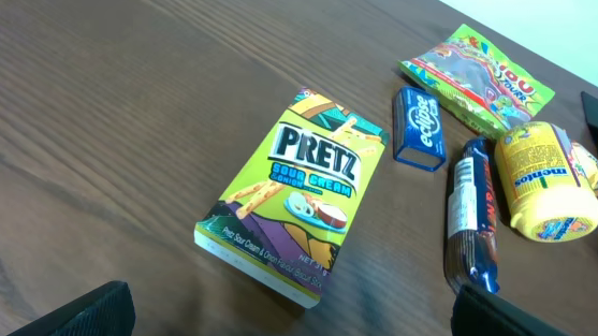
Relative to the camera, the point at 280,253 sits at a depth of 0.186 m.
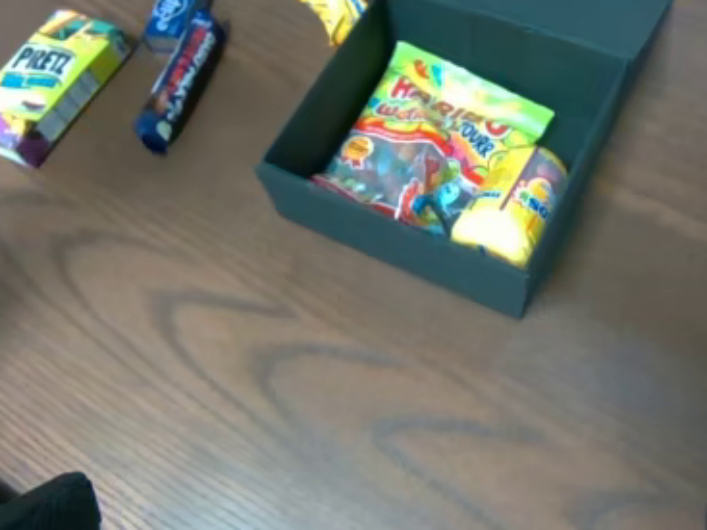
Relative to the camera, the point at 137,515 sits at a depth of 0.418 m.
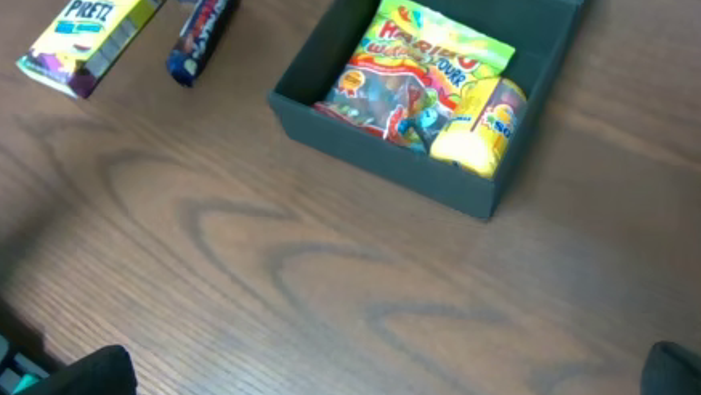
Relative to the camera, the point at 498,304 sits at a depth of 0.407 m.
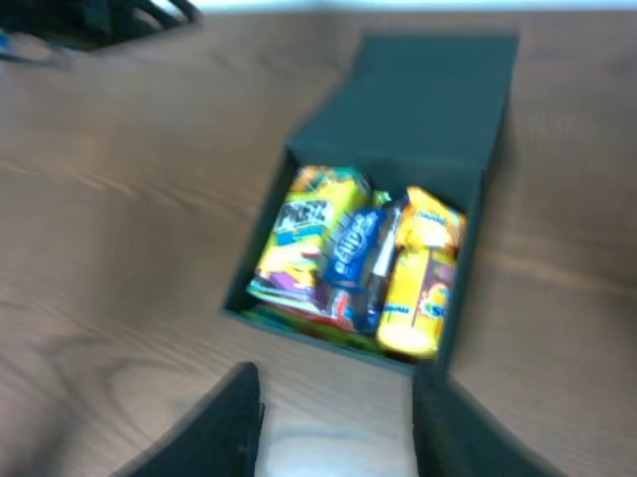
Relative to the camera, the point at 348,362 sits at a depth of 0.414 m.
